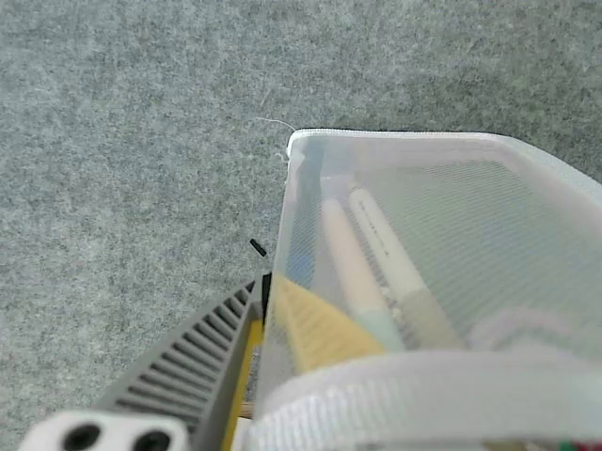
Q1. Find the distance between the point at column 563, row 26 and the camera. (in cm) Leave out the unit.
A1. 25.9

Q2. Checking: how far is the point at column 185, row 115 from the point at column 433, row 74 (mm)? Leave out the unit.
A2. 148

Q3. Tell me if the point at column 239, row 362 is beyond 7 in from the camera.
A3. no

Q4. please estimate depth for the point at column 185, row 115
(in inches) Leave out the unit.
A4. 9.8

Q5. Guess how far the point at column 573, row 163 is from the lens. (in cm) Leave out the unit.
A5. 26.9

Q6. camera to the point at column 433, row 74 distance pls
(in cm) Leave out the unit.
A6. 25.6

